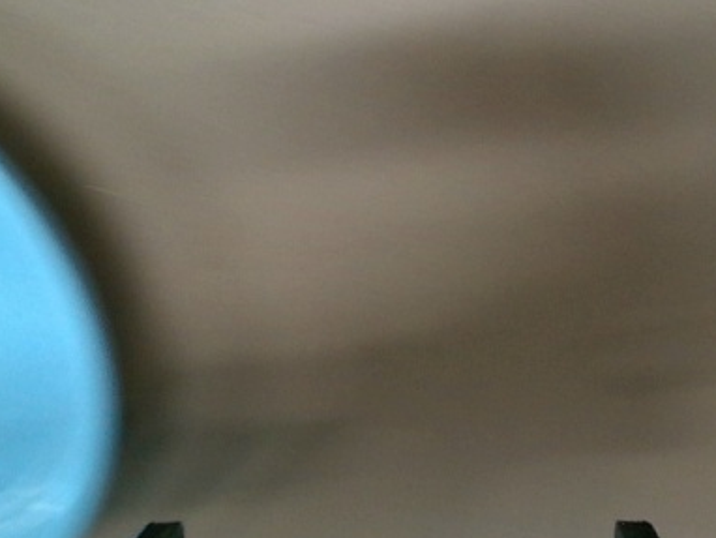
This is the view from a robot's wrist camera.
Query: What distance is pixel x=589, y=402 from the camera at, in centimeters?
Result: Close to 21.7 cm.
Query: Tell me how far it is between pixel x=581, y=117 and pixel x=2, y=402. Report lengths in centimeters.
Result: They're about 19.1 cm apart.
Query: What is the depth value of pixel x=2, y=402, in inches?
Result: 9.2 in from the camera.
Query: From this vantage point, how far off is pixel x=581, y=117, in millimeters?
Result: Around 186 mm.
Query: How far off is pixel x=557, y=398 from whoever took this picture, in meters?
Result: Looks like 0.218 m.
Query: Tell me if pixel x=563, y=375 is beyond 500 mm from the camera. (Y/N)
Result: N
